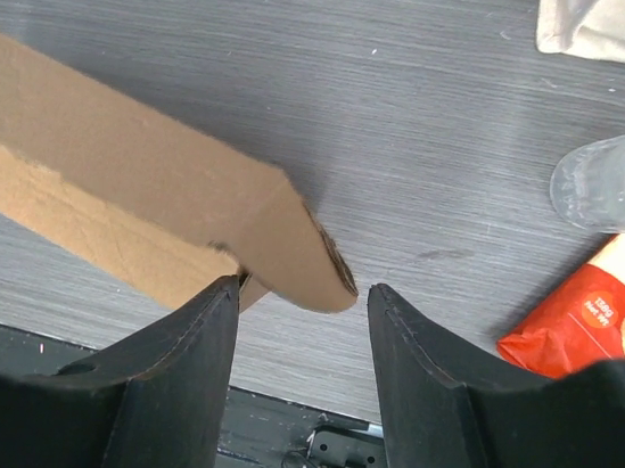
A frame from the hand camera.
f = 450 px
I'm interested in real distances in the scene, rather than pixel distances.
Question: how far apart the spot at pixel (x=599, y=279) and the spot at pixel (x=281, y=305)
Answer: 23.6 cm

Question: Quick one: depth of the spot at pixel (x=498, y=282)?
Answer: 34.5 cm

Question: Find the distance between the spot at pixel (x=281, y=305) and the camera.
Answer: 36.9 cm

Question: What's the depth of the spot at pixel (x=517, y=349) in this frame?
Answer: 32.8 cm

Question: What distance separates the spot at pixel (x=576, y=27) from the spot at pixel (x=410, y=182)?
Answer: 14.4 cm

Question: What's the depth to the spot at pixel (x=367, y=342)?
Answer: 36.3 cm

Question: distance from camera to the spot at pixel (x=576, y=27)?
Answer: 27.9 cm

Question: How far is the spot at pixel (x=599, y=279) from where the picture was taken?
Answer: 31.3 cm

